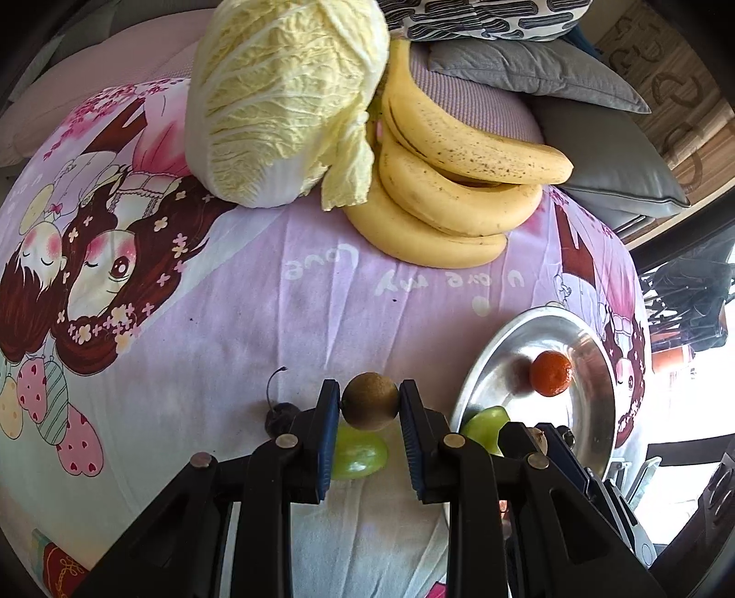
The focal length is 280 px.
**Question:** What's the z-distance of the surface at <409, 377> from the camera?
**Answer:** ~0.195 m

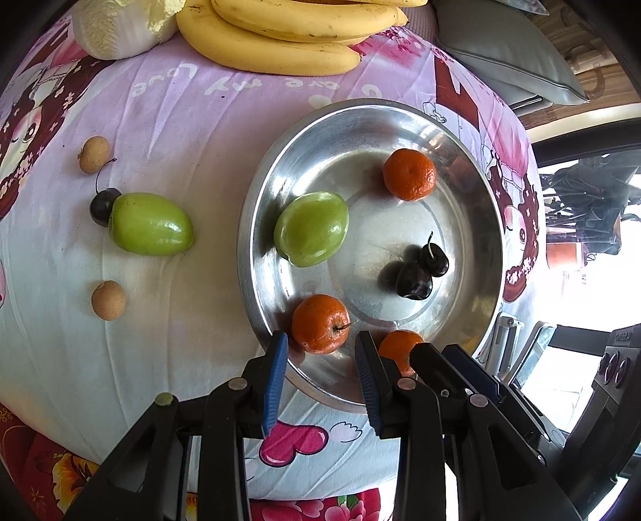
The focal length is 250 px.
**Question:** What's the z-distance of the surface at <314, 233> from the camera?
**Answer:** ~0.132 m

